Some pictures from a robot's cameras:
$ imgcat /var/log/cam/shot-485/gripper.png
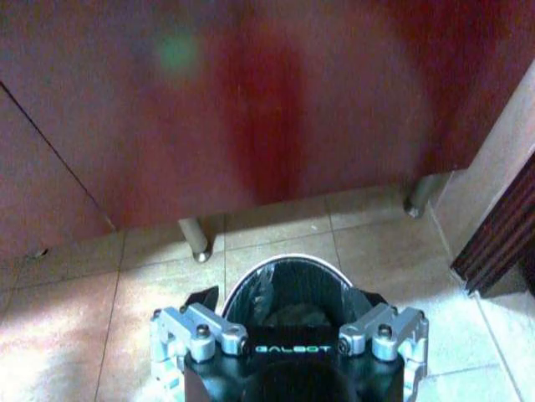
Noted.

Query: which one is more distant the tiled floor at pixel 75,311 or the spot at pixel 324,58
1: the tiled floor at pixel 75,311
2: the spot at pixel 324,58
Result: 1
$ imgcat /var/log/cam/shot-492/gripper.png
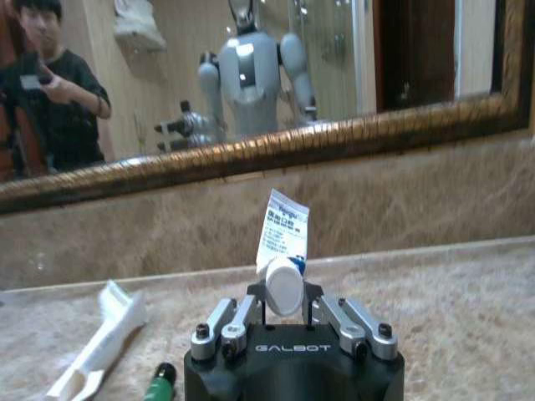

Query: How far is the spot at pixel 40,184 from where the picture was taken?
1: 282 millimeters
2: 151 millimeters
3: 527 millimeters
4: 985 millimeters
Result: 3
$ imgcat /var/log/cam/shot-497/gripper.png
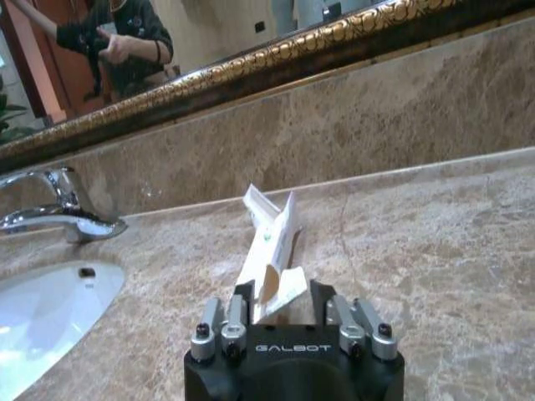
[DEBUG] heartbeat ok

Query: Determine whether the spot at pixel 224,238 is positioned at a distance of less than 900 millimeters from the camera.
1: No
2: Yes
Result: 2
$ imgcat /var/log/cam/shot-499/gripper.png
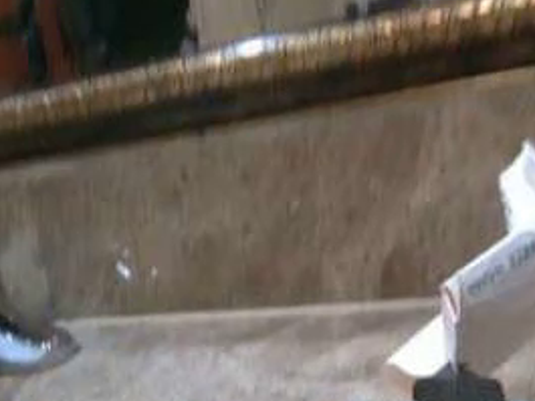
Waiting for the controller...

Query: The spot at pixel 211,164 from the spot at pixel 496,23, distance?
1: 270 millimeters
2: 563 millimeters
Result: 1
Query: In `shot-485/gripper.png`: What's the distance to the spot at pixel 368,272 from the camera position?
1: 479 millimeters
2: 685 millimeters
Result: 2
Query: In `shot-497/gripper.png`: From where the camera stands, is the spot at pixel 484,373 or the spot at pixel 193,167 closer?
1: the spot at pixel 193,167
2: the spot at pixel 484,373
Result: 2
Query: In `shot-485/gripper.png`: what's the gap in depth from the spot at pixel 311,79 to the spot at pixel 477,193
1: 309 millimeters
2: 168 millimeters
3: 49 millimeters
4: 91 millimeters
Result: 2
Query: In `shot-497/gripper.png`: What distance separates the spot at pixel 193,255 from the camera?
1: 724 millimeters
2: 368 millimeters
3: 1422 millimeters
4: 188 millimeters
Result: 2
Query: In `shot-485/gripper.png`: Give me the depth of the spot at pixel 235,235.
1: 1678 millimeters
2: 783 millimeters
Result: 2
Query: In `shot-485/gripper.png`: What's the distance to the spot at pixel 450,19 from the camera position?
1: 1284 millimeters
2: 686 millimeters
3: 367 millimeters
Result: 3
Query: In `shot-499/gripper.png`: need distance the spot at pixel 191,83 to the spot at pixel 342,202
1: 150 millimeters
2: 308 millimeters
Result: 1
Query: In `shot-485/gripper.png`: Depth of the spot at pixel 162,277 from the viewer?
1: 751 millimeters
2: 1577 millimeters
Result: 1
